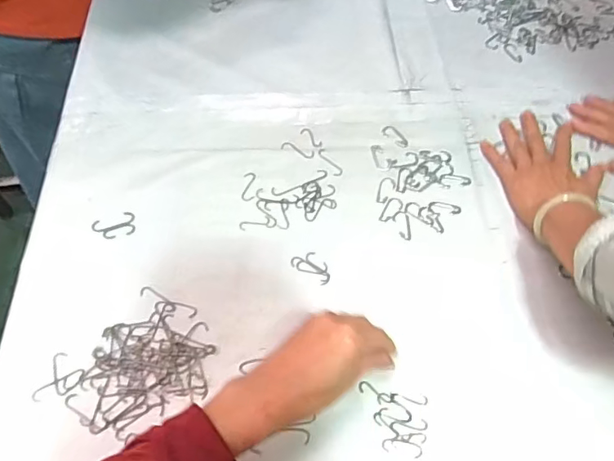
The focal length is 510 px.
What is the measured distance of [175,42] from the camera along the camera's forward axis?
690 millimetres

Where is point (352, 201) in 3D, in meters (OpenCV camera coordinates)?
(0.050, -0.032, 0.562)

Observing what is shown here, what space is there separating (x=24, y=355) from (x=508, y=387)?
1.460 ft

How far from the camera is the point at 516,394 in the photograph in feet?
1.513

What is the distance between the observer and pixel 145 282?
1.705ft

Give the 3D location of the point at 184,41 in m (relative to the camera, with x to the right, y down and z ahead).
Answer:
(-0.163, -0.252, 0.692)

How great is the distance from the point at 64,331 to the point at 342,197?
306mm

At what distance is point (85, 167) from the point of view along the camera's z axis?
0.586 meters

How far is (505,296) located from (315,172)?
24.3 cm

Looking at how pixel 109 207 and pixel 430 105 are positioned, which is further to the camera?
pixel 430 105

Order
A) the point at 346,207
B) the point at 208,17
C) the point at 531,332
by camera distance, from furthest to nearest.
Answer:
1. the point at 208,17
2. the point at 346,207
3. the point at 531,332

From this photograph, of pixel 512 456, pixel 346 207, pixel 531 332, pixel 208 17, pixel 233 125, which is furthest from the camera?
pixel 208 17

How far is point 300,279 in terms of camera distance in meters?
0.517

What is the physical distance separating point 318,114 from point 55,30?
1.402 feet

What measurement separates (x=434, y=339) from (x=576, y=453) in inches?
6.19

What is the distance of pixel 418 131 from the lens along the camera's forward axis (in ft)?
1.989

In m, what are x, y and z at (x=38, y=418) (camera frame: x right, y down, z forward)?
(-0.230, 0.161, 0.455)

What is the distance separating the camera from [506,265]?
0.515 metres

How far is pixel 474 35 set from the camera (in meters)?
0.684

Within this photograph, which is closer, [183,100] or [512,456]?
[512,456]

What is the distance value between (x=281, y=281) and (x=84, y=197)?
0.237 meters

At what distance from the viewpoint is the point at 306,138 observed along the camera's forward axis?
1.986 ft

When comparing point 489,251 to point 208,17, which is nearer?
point 489,251
